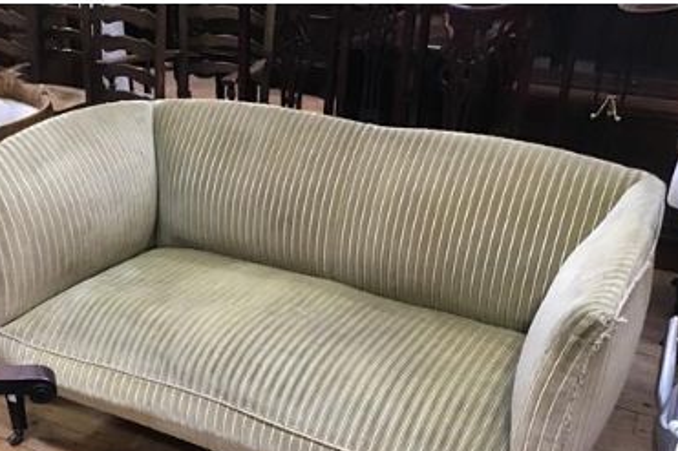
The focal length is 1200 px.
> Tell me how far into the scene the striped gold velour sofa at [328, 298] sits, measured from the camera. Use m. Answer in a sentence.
In camera coordinates, the striped gold velour sofa at [328, 298] has a depth of 2.86 metres.
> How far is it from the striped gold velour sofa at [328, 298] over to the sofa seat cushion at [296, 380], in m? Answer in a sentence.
The distance separating the striped gold velour sofa at [328, 298] and the sofa seat cushion at [296, 380] is roughly 0.35 metres.
